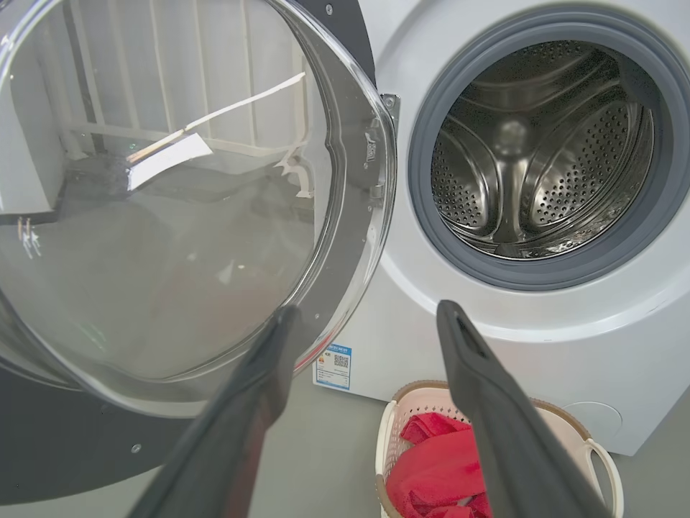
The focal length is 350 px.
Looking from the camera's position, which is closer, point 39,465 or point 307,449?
point 39,465

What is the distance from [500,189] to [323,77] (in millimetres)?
596

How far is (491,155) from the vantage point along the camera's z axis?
718mm

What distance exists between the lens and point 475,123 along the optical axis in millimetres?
695

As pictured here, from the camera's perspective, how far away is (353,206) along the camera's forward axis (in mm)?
336

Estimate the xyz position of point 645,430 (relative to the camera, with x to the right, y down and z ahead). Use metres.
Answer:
(0.468, 0.270, 0.499)

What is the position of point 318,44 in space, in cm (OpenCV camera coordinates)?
(-1.8, -14.9, 24.2)

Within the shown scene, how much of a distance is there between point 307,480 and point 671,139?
64.4cm

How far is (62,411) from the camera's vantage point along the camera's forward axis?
22.5 centimetres

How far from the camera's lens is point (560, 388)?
507 millimetres

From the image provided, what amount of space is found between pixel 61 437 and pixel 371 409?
49.3 centimetres

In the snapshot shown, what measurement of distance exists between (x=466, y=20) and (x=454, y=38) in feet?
0.066

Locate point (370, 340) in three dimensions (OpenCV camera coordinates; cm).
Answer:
(4.2, 13.4, 57.5)

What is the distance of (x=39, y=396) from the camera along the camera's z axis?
0.211 meters

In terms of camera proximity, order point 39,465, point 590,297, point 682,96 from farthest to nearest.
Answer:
point 590,297 → point 682,96 → point 39,465

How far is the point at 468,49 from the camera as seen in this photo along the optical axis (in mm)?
367

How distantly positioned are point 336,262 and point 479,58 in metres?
0.269

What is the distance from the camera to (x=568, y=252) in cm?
47.8

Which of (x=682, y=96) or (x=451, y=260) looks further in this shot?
(x=451, y=260)

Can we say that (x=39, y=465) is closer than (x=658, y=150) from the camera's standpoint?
Yes

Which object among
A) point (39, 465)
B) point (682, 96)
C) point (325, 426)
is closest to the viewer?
point (39, 465)

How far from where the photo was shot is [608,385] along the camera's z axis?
0.481 m
